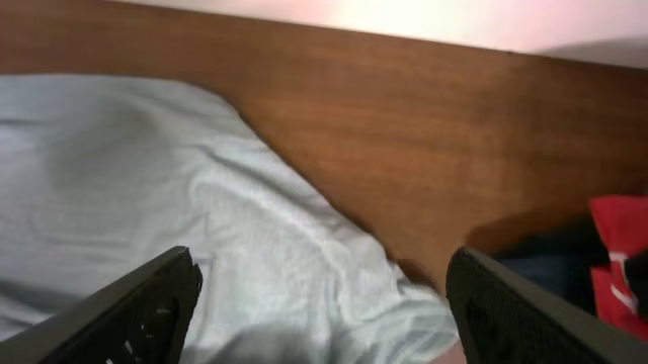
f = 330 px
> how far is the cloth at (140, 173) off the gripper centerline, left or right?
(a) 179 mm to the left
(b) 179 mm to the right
a
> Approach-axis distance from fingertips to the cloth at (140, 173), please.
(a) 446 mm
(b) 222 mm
b
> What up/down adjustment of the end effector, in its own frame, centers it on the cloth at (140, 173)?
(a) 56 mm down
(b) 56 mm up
a
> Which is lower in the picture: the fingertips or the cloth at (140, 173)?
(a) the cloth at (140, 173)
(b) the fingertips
b
